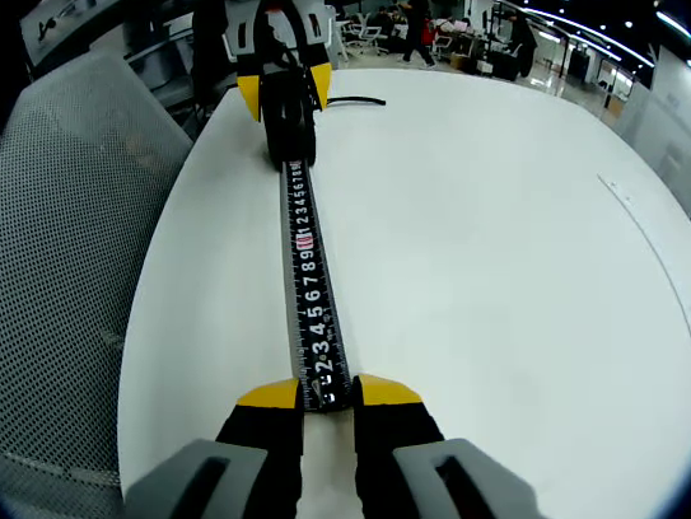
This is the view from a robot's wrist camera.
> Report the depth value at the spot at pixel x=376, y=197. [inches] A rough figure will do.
8
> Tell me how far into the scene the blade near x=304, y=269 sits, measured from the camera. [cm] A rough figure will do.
16
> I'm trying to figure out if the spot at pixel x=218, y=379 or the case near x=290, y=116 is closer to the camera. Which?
spot at pixel x=218, y=379
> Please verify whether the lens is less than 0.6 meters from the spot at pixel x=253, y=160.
Yes.
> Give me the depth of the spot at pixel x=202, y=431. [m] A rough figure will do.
0.11
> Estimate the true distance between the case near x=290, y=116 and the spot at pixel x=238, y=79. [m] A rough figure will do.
0.07
